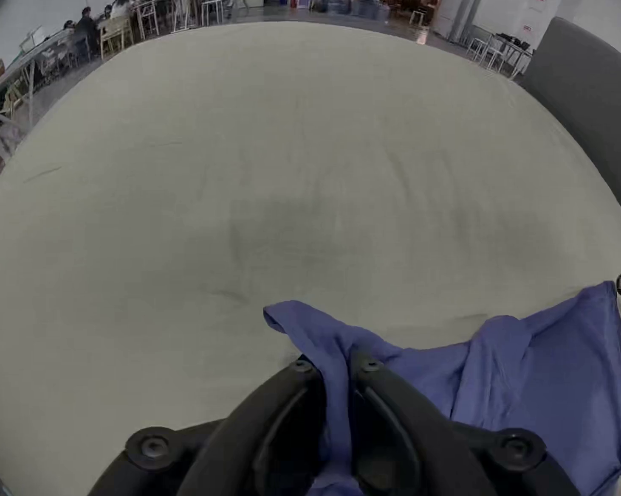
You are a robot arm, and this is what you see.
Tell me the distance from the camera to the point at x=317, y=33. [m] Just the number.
0.635
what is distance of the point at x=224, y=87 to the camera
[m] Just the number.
0.385
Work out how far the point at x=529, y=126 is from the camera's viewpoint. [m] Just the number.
0.472
